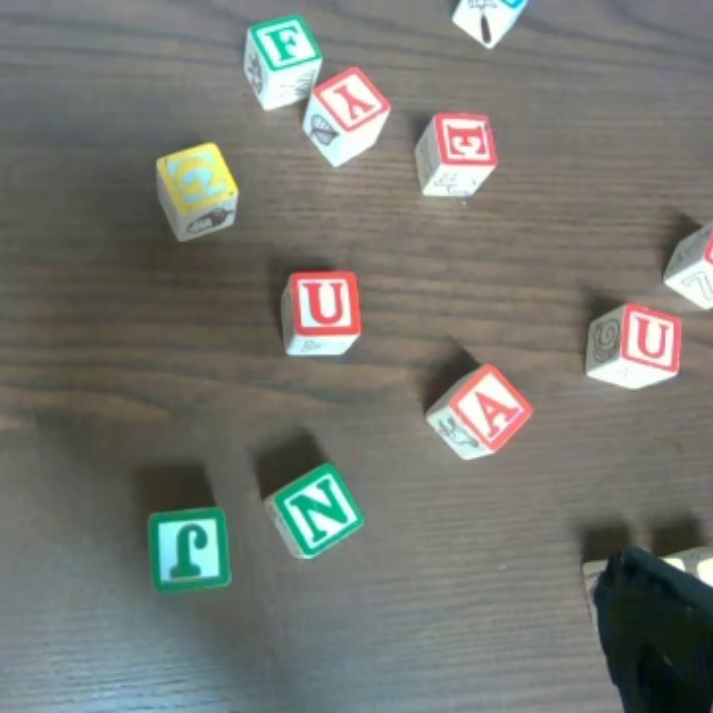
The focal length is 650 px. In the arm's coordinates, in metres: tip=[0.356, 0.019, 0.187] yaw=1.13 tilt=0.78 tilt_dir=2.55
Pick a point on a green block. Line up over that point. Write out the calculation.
Green block: pixel (187, 531)
Going straight down, the gripper lands at: (212, 574)
Gap right in the image ≈ -0.010 m
Gap up in the image ≈ 0.015 m
Image right, in the arm's axes = (cos(yaw), sin(yaw)) = (cos(1.13), sin(1.13)) = (0.427, 0.904)
Image up, in the arm's axes = (-sin(yaw), cos(yaw)) = (-0.904, 0.427)
Move = gap right × image right + gap up × image up = -0.010 × (0.427, 0.904) + 0.015 × (-0.904, 0.427) = (-0.018, -0.003) m
Goal = tip + move = (0.356, 0.019) + (-0.018, -0.003) = (0.338, 0.016) m
Distance to move = √((-0.018)² + (-0.003)²) = 0.018 m
Lined up before the move (within 0.02 m)? 0.018 < 0.02, so yes
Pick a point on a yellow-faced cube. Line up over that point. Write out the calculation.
Yellow-faced cube: pixel (191, 171)
Going straight down, the gripper lands at: (212, 574)
Gap right in the image ≈ -0.017 m
Gap up in the image ≈ 0.176 m
Image right, in the arm's axes = (cos(yaw), sin(yaw)) = (cos(1.13), sin(1.13)) = (0.427, 0.904)
Image up, in the arm's axes = (-sin(yaw), cos(yaw)) = (-0.904, 0.427)
Move = gap right × image right + gap up × image up = -0.017 × (0.427, 0.904) + 0.176 × (-0.904, 0.427) = (-0.166, 0.060) m
Goal = tip + move = (0.356, 0.019) + (-0.166, 0.060) = (0.190, 0.079) m
Distance to move = √((-0.166)² + 0.060²) = 0.177 m
Lined up before the move (within 0.02 m)? 0.177 ≥ 0.02, so no
